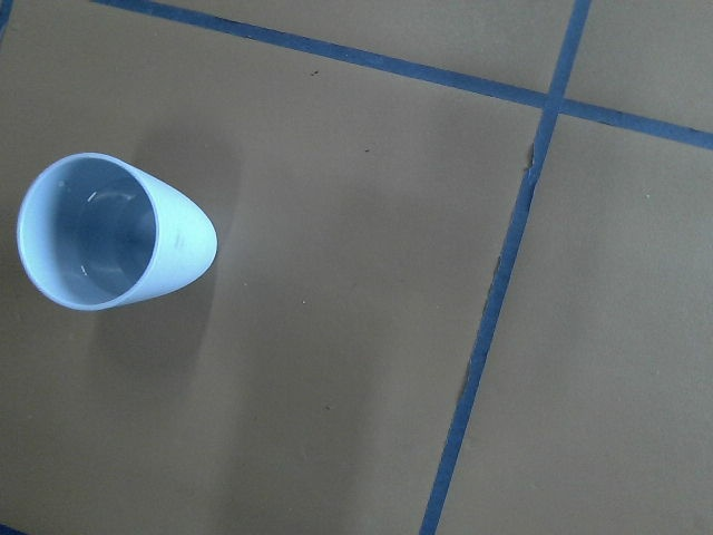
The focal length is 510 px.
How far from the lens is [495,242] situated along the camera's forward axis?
33.7 cm

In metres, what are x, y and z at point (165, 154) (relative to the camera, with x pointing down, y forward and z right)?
(-0.078, 0.363, -0.135)

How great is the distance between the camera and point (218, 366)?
0.36 meters

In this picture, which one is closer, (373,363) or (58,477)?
(373,363)

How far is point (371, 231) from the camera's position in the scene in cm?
34.6

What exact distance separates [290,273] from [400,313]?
0.262 ft

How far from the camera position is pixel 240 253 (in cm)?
35.6

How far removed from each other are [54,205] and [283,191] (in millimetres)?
137

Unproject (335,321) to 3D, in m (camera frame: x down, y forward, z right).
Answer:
(0.038, 0.348, -0.015)

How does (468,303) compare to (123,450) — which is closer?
(468,303)

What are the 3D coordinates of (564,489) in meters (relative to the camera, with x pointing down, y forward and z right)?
(0.144, 0.331, 0.133)

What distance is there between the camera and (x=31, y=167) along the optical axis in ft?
1.23

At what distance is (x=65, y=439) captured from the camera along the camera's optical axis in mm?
369

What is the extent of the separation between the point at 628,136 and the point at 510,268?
0.367 ft

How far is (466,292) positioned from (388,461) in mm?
124

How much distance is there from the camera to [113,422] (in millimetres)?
365

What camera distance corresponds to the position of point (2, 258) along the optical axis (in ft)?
1.24

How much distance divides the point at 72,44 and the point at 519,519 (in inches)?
17.80

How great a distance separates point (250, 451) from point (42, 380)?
161mm

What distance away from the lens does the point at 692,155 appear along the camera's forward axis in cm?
32.4
